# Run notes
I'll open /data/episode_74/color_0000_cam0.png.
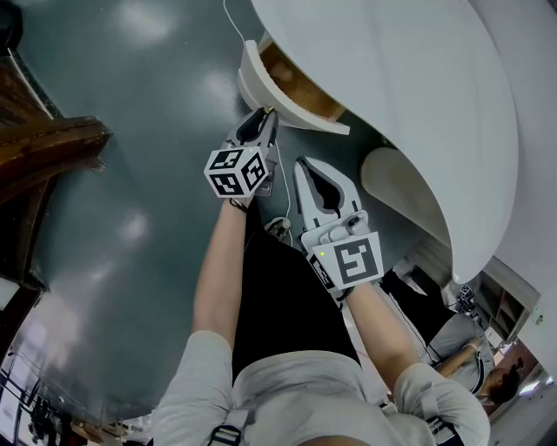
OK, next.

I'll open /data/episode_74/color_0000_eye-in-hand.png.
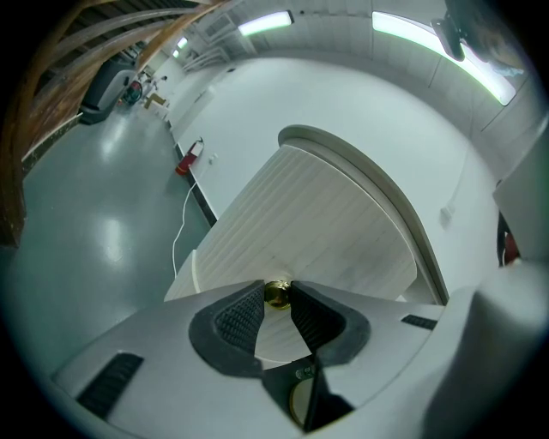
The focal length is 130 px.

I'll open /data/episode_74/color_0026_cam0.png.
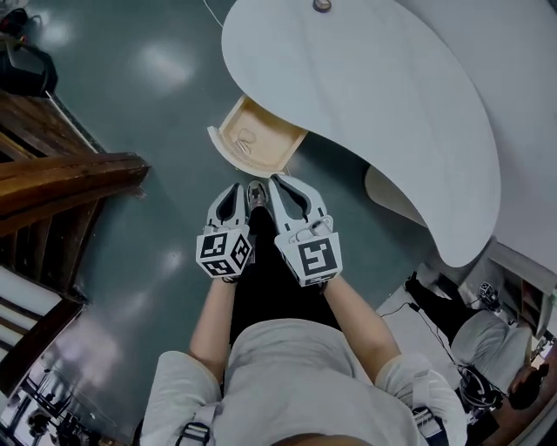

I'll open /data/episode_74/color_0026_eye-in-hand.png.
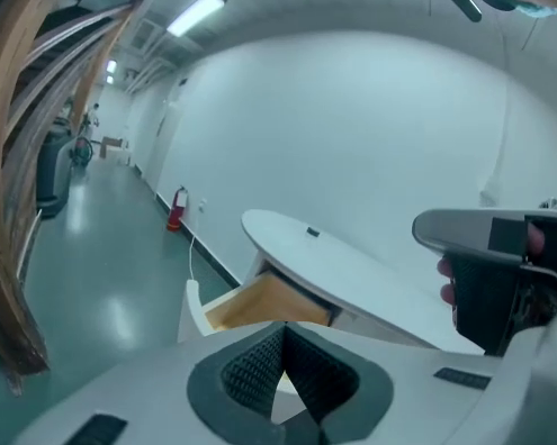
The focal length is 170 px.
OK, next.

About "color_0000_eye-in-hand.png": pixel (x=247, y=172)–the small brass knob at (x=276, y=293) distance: 0.992 m
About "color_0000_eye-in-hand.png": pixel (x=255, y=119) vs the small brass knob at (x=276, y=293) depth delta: 0.937 m
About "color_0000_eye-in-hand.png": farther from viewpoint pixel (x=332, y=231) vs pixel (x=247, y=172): Pixel (x=247, y=172)
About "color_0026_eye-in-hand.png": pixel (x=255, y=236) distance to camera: 0.349 m
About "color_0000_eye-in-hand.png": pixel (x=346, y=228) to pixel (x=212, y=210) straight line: 1.120 m
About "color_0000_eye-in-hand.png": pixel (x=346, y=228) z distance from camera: 0.105 m
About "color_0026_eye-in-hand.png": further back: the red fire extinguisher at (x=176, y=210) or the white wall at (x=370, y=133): The red fire extinguisher
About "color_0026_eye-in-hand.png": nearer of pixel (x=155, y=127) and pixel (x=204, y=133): Pixel (x=204, y=133)
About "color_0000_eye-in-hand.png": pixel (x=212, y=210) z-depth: 1.040 m
